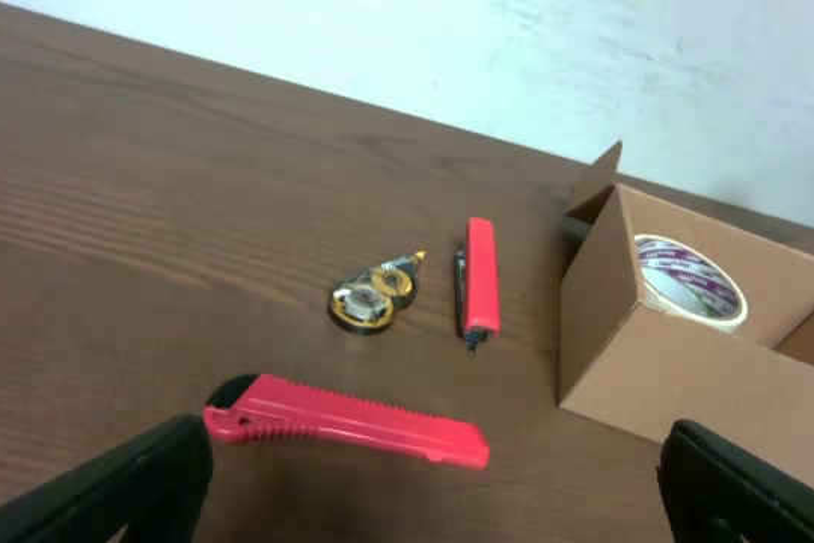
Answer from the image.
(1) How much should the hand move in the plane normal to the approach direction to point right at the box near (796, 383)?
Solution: 18.6 cm right / 8.7 cm down
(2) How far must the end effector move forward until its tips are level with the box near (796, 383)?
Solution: ~12.7 cm
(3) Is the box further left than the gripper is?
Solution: no
